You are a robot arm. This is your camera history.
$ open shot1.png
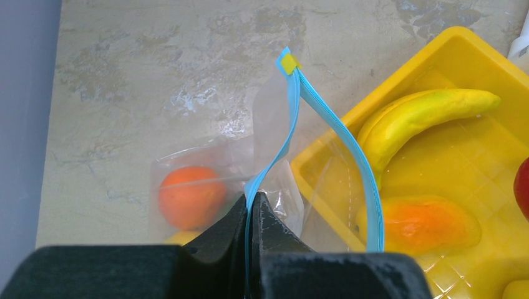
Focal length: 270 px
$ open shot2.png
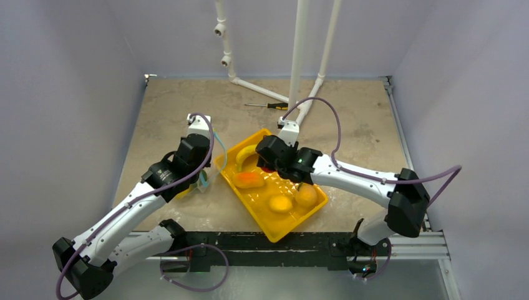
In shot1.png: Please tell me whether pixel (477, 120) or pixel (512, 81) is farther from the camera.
The more distant is pixel (477, 120).

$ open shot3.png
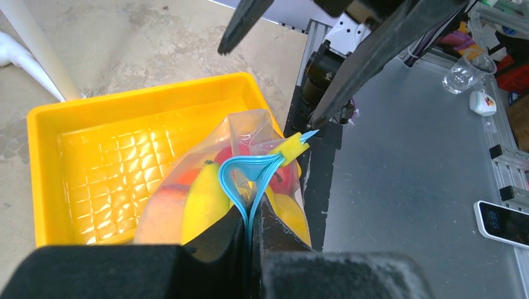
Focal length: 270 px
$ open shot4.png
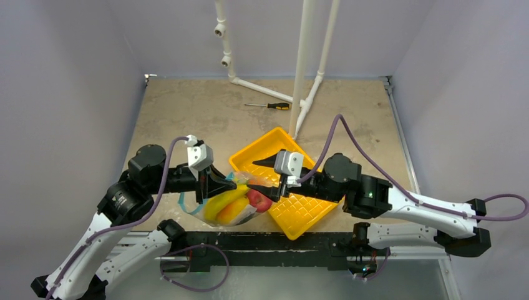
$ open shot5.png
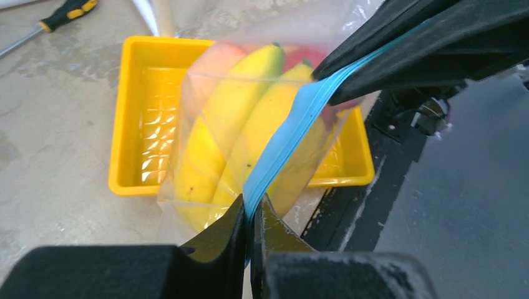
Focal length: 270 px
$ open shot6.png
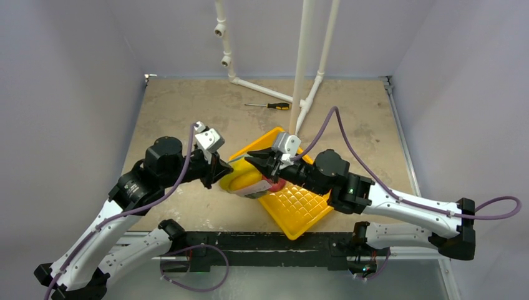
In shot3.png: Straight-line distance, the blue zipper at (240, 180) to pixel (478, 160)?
Around 723 millimetres.

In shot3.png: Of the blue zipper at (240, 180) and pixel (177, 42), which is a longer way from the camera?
It's pixel (177, 42).

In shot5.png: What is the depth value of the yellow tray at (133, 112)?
I'd say 397 millimetres.

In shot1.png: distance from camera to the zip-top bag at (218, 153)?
Around 358 millimetres.

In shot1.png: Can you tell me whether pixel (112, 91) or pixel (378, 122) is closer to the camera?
The closer one is pixel (378, 122).

